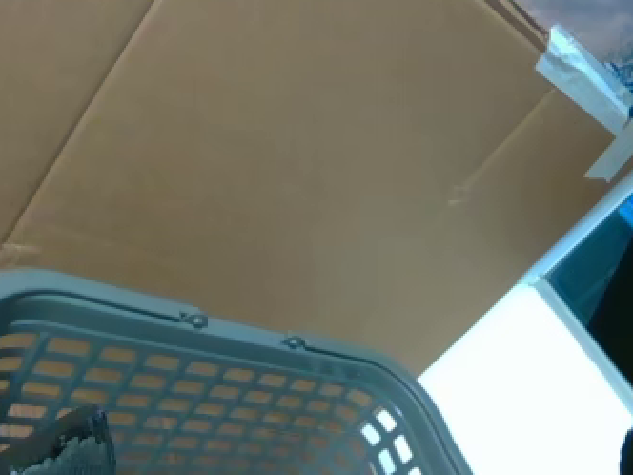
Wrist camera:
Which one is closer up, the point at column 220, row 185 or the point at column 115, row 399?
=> The point at column 115, row 399
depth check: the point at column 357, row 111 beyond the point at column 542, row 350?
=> Nope
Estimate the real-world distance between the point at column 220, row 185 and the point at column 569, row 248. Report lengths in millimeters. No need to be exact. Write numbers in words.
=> Five hundred five millimetres
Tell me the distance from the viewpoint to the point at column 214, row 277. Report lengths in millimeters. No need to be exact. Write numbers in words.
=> Six hundred thirty-six millimetres
